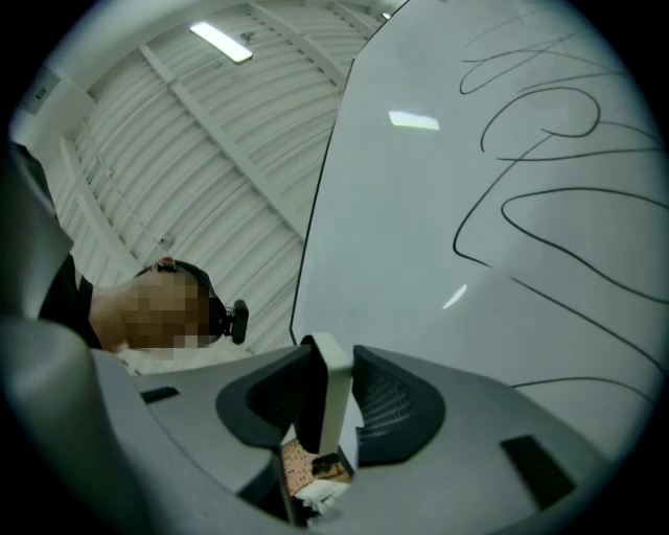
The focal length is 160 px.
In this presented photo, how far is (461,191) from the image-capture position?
0.331 feet

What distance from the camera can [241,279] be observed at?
1.486 metres

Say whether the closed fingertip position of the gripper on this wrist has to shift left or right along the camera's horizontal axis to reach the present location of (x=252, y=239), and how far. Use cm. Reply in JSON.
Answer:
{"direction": "left", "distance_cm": 79.7}

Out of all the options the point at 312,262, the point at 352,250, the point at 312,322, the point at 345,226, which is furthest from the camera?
the point at 312,262

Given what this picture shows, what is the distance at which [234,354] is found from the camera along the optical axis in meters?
1.456

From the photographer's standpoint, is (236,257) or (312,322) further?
(236,257)

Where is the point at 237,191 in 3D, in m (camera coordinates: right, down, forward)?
(-0.913, -0.707, 1.288)

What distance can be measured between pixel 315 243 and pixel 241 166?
1.297 meters

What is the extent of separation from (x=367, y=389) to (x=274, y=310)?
1.810m

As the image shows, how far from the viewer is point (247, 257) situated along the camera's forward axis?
146.7 cm

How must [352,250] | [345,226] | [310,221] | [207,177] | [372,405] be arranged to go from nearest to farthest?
[372,405] → [352,250] → [345,226] → [310,221] → [207,177]

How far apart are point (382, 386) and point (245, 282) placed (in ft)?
5.641

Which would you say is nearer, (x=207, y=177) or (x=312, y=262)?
(x=312, y=262)

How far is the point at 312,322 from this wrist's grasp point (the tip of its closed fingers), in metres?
0.245

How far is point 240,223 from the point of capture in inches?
54.04

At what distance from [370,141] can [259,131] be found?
172.1 cm

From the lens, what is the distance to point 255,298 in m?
1.580

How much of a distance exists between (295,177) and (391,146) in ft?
5.170

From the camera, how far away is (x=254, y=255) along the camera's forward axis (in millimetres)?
1492

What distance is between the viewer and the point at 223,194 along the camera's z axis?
1233 mm

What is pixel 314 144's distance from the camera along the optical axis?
4.813 feet

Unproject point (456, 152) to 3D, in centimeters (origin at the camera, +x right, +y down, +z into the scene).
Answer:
(11.2, -10.4, 10.2)

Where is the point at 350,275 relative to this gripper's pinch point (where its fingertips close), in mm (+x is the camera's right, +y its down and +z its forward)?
(32, -39, 118)

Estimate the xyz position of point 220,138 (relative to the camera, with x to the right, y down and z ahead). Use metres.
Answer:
(-0.974, -1.095, 0.950)

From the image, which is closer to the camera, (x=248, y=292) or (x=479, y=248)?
(x=479, y=248)

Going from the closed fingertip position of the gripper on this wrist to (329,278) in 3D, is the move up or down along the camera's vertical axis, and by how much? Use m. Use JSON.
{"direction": "up", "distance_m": 0.029}

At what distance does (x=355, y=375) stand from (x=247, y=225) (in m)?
1.632
